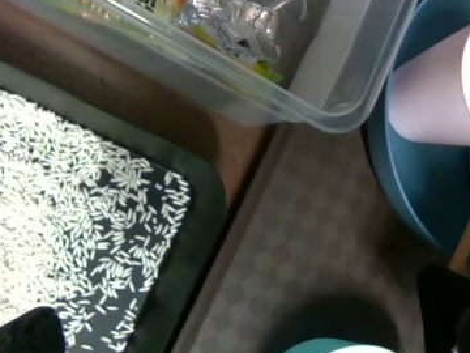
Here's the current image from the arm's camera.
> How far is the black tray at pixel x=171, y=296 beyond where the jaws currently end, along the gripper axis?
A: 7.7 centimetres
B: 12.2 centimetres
B
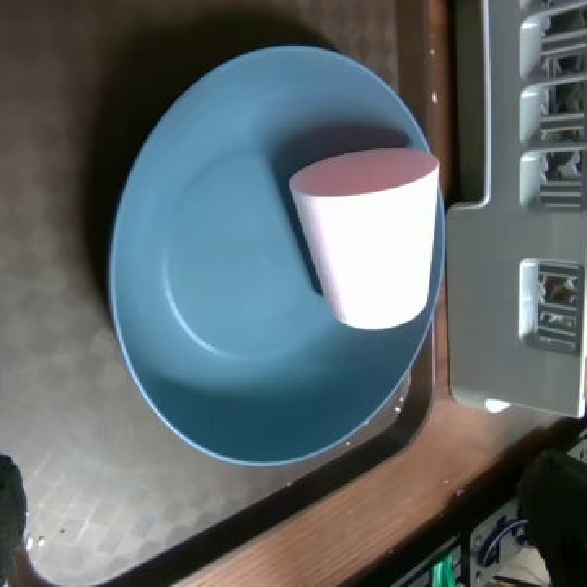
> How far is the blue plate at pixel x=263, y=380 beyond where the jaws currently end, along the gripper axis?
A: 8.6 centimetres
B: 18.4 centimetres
B
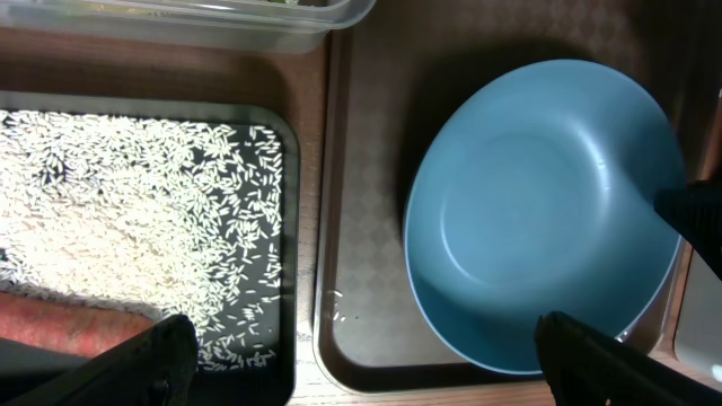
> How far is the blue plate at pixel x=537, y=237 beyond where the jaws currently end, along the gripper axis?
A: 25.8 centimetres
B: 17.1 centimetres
B
